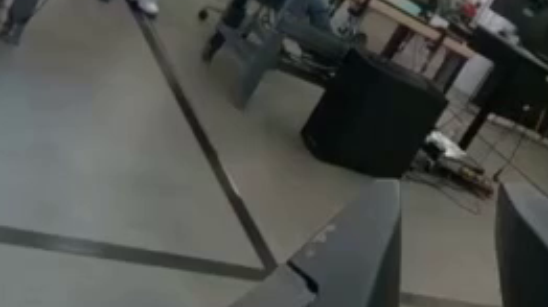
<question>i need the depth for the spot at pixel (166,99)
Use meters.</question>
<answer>2.96 meters.</answer>
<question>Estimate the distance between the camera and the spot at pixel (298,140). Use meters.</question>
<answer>3.30 meters.</answer>
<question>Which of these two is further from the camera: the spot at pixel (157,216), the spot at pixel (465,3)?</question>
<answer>The spot at pixel (465,3).</answer>
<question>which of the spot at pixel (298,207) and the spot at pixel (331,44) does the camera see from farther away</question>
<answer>The spot at pixel (331,44).</answer>
